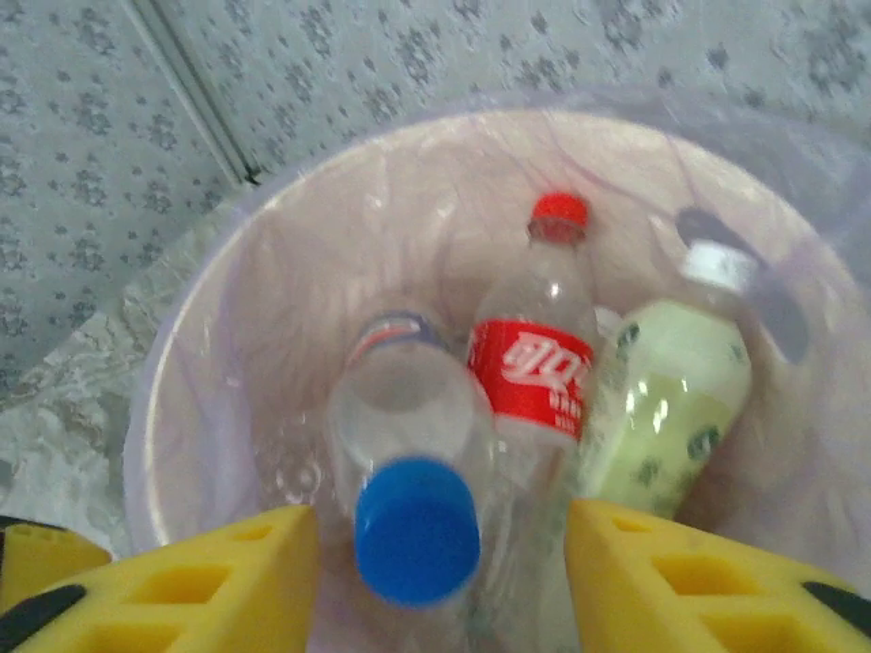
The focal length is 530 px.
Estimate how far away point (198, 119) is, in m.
0.70
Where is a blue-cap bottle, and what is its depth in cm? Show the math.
Pixel: (410, 476)
Edges: (416, 457), (416, 607)
Span in the image = 607 - 457 = 150 px
Actual span ≈ 3.2 cm
Depth = focal length · actual span / span in the image = 530 · 3.2 / 150 = 11.3 cm
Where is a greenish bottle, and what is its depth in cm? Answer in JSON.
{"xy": [674, 396], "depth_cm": 21.1}
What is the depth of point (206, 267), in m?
0.23
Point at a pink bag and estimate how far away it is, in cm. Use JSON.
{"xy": [272, 272], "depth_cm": 25.5}
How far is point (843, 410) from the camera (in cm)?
17.7
